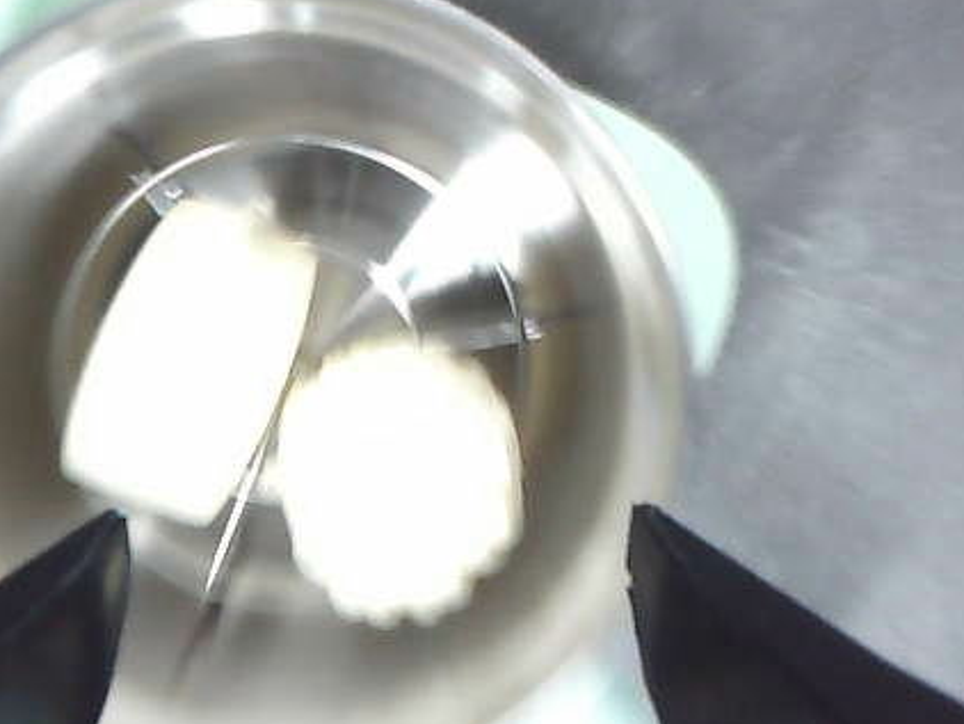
Q1. my fingertips and the pleated round bun at pixel (403, 478), less than 0.06 metres apart? Return a boolean.
A1. false

Q2. Which side of the fingers is the smooth cream bun at pixel (190, 355) on, and how far over? Answer in meters. Use a full sentence.
A2. The left/right gap between the gripper fingers and the smooth cream bun at pixel (190, 355) measures 0.037 metres to the left.

Q3. what depth is the smooth cream bun at pixel (190, 355) at
Answer in meters. Use a full sentence.
A3. In this image, the depth of the smooth cream bun at pixel (190, 355) is roughly 0.198 metres.

